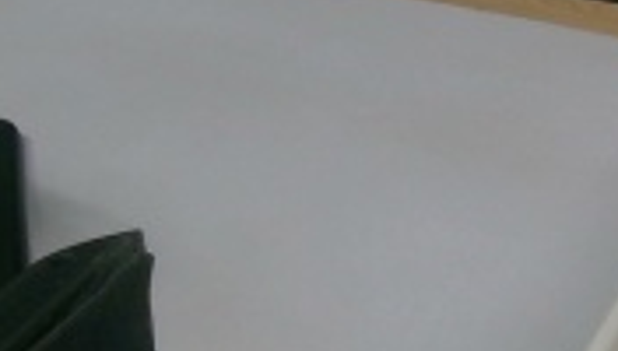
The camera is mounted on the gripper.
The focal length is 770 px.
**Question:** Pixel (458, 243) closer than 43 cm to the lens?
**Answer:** yep

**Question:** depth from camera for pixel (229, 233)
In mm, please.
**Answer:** 301 mm

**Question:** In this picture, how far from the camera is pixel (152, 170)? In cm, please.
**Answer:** 34.6 cm

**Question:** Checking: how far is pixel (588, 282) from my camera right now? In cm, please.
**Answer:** 25.5 cm

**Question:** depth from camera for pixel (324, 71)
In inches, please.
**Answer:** 16.2 in

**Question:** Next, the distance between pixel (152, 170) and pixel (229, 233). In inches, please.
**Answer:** 2.5 in

